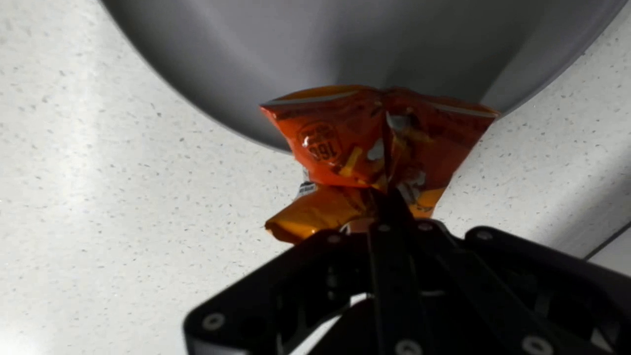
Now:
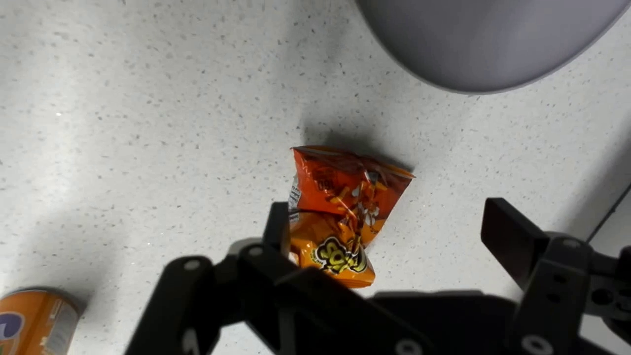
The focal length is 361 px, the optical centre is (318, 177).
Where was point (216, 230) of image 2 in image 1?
[32, 244]
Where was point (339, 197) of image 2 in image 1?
moved
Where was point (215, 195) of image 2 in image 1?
[19, 210]
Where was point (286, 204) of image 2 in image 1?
on the gripper
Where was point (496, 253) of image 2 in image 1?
on the gripper
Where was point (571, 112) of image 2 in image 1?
[483, 176]
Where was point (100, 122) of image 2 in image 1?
out of view
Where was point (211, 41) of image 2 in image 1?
out of view
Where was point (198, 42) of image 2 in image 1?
out of view
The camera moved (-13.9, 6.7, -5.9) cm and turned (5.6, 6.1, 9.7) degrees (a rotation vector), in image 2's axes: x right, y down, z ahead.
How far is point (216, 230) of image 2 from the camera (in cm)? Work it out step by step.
Match in image 1: (32, 244)
Lens distortion: small
Corrected for the turn = (32, 244) rotated by (-5.6, -6.1, -9.7) degrees = (-26, 347)
Disparity in x = -26 - 216 = -242 px
Pixels from centre = -26 - 318 = -344 px
Depth = (focal length · move right - pixels from centre · move ahead) / disparity = (361 · (-13.9) - (-344) · (-5.9)) / (-242) = (-5017.9 - 2029.6) / (-242) = -7047.5 / (-242) = 29.1 cm
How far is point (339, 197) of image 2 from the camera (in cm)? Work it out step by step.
Match in image 1: it moved, so can't triangulate
Depth ≈ 24.8 cm
